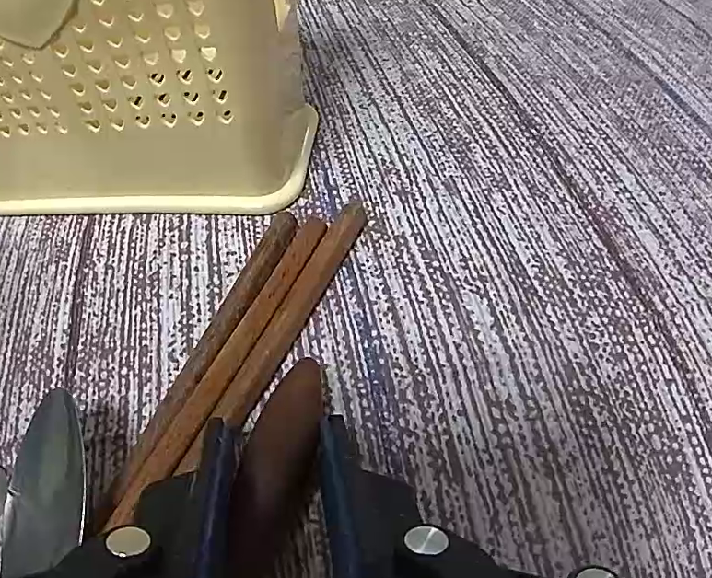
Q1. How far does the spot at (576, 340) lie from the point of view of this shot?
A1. Around 5.7 in.

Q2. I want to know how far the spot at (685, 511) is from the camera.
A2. Around 4.4 in.

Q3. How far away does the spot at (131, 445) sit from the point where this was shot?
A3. Around 5.2 in.

